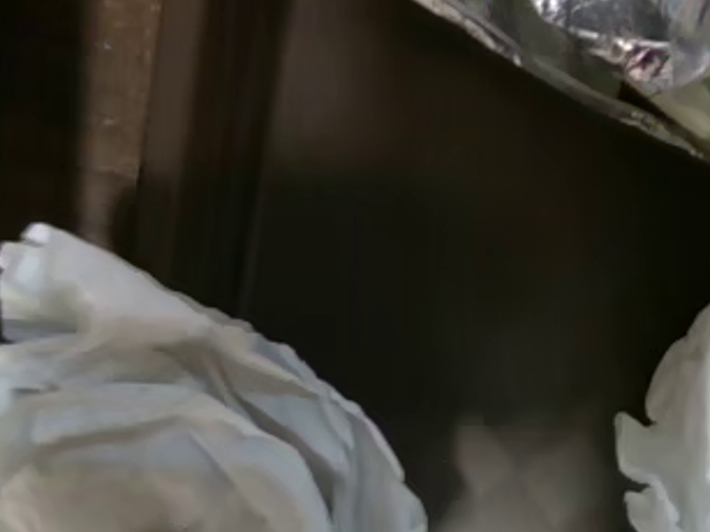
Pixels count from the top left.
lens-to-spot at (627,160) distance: 0.115 m
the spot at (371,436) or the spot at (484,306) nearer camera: The spot at (371,436)
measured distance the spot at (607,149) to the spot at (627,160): 0.004 m
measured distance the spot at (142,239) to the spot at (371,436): 0.045 m
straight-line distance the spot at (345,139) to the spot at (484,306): 0.033 m
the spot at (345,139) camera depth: 0.112 m
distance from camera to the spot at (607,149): 0.115 m
